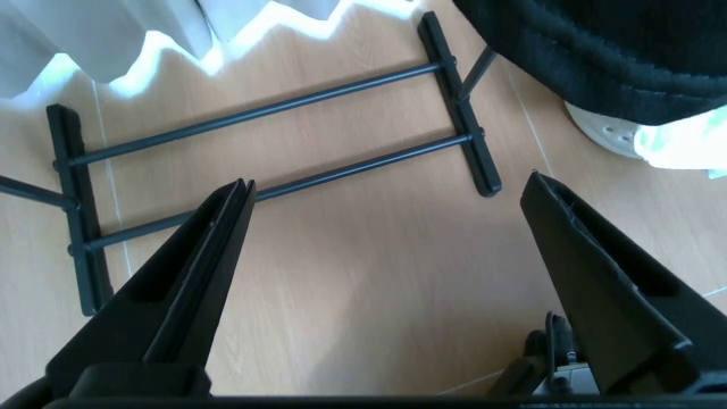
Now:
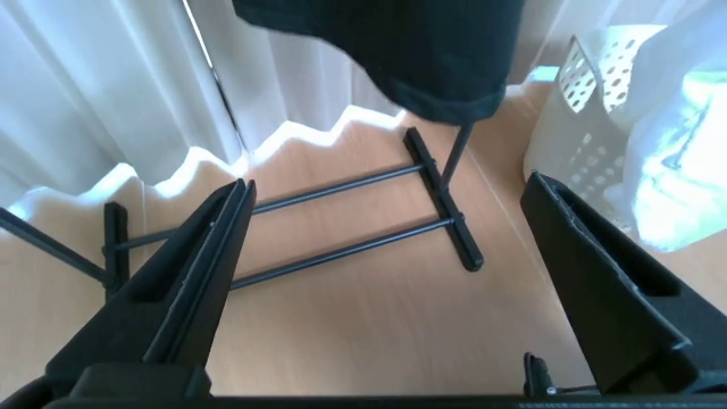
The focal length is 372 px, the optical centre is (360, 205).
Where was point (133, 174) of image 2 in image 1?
[77, 68]
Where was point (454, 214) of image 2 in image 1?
[473, 129]
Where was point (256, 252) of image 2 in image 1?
[239, 168]
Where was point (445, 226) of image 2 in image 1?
[461, 144]
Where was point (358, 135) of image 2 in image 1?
[361, 22]
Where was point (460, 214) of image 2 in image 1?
[480, 129]
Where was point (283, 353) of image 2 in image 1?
[274, 284]
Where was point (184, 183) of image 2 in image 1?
[145, 79]
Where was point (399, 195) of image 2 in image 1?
[409, 102]
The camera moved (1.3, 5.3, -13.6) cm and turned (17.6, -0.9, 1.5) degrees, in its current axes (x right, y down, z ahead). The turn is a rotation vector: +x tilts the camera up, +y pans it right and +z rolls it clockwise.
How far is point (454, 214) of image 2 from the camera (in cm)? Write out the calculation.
Same point in image 1: (473, 129)
Lens distortion: small
With the camera's turn undone = (473, 129) rotated by (-17.6, 0.9, -1.5) degrees = (477, 241)
Shift in y = 241 − 214 = 27 px
Pixels from centre = 241 − 205 = 36 px
Depth = (focal length × move down − pixels from centre × move ahead) / shift = (372 × 5.3 − 36 × (-13.6)) / 27 = (1971.6 − (-489.6)) / 27 = 2461.2 / 27 = 91.2 cm
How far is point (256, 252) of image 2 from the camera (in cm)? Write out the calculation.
Same point in image 1: (239, 168)
Lens distortion: small
With the camera's turn undone = (239, 168) rotated by (-17.6, 0.9, -1.5) degrees = (244, 287)
Shift in y = 287 − 252 = 35 px
Pixels from centre = 287 − 205 = 82 px
Depth = (focal length × move down − pixels from centre × move ahead) / shift = (372 × 5.3 − 82 × (-13.6)) / 35 = (1971.6 − (-1115.2)) / 35 = 3086.8 / 35 = 88.2 cm
